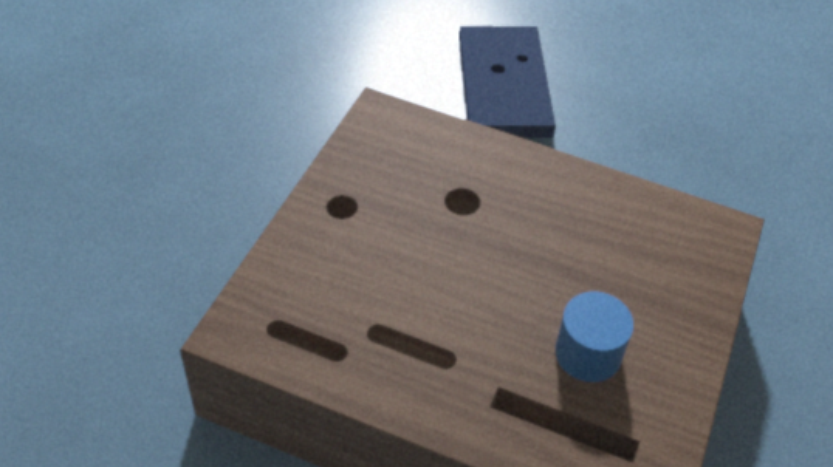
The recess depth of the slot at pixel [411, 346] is 0.5 centimeters.
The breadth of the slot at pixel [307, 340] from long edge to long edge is 0.8 centimeters.
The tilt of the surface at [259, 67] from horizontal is 0 deg.
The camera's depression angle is 51 deg.
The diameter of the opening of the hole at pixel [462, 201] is 1.5 centimeters.
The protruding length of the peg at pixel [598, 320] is 2.1 centimeters.
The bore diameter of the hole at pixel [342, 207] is 1.3 centimeters.
